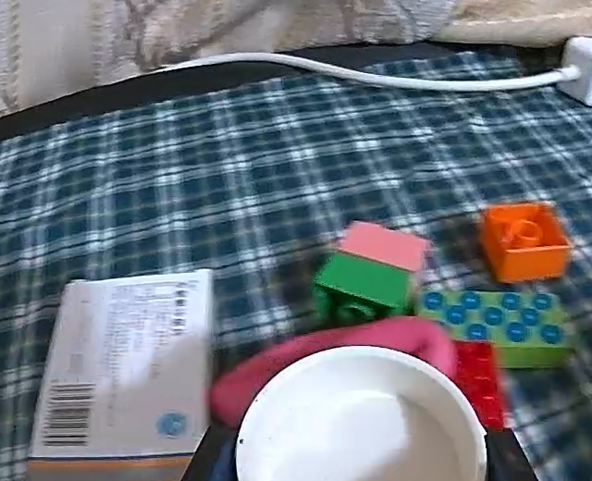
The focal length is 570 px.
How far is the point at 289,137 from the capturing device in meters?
0.34

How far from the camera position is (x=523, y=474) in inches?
3.64

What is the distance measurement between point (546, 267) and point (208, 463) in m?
0.19

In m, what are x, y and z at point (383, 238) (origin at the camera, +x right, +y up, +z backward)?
(0.035, 0.001, -0.224)

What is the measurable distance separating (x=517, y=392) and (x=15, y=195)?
29.8 centimetres

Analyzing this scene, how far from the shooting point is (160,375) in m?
0.19

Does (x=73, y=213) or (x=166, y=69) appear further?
(x=166, y=69)

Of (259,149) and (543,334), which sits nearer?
(543,334)

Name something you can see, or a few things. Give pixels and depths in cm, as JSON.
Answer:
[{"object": "small white round plastic cup", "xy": [360, 468], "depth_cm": 10.7}]

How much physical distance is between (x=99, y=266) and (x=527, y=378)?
0.658 feet

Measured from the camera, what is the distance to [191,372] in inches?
7.62

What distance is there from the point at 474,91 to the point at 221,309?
24.7 cm

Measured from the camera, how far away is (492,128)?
34.4 centimetres

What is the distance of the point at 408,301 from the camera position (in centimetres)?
20.9

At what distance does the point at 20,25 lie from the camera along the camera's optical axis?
35.8 centimetres

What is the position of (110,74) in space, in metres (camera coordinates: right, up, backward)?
(-0.142, 0.127, -0.405)

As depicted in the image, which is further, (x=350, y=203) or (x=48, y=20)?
(x=48, y=20)

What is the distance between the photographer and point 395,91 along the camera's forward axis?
0.38m
